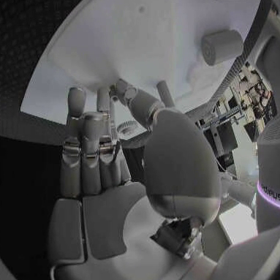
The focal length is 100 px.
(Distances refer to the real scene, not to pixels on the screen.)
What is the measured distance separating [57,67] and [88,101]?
2.56 inches

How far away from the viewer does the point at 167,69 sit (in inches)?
4.62

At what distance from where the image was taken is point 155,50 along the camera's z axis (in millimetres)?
87

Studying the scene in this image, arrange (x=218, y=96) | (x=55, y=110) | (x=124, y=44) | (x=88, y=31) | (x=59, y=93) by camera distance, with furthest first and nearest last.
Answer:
(x=218, y=96) → (x=55, y=110) → (x=59, y=93) → (x=124, y=44) → (x=88, y=31)

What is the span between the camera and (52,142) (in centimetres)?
22.0

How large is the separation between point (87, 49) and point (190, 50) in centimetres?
13.0

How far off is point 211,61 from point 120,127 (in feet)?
0.75

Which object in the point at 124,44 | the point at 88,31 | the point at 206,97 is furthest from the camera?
the point at 206,97

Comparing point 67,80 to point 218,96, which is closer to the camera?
point 67,80

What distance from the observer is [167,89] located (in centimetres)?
13.0

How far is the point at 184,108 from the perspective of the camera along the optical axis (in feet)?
0.99

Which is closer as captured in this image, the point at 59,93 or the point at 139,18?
the point at 139,18

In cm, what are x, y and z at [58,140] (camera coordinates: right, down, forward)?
(-23.5, 0.6, 22.5)

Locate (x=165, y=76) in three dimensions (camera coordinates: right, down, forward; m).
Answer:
(0.039, -0.074, 0.129)

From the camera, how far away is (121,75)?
0.10m

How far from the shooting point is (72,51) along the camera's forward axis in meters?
0.06

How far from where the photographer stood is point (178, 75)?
149mm

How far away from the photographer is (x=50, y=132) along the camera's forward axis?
17.6 centimetres

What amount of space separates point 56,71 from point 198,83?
0.25 metres

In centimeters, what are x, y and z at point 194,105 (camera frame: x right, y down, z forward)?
(20.3, -9.6, 31.9)

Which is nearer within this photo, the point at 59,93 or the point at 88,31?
the point at 88,31

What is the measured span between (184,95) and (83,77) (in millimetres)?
220

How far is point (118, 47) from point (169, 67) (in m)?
0.07
